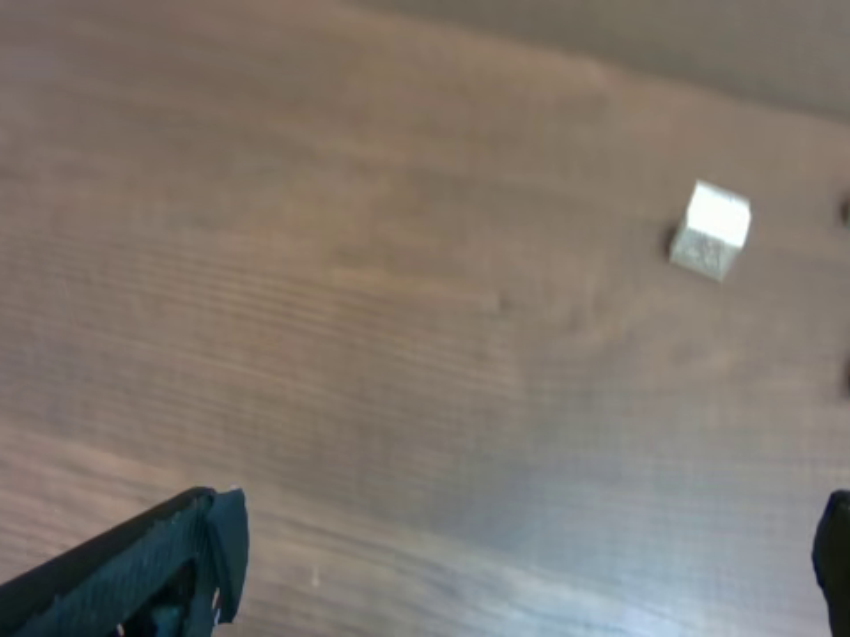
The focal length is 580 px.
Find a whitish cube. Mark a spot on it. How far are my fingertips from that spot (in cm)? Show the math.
Where the fingertips would meet: at (505, 523), depth ~ 9.5 cm
Whitish cube: at (710, 236), depth ~ 30.2 cm
Forward = object depth - fingertip depth = 30.2 - 9.5 = 20.7 cm
Right of the fingertips ~ 10.6 cm
Down from the fingertips ~ -7.8 cm
Straight-line distance = sqrt(forward**2 + right**2 + down**2) = sqrt(20.7**2 + 10.6**2 + (-7.8)**2) = 24.5 cm
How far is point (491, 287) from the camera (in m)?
0.29
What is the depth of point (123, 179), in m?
0.31
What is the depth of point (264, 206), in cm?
30.7
